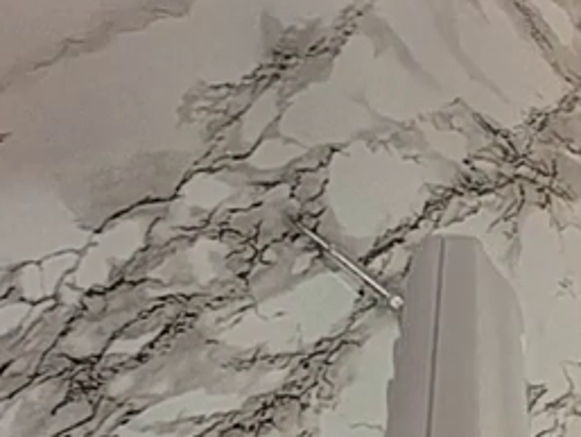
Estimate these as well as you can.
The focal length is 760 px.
Measured from the camera, the spot at (48, 250) is 25 cm away.
The estimated depth of the spot at (326, 361) from the camera is 31 cm.
The estimated depth of the spot at (299, 157) from the camera is 33 cm.
By my estimate, the spot at (46, 48) is 26 cm from the camera.
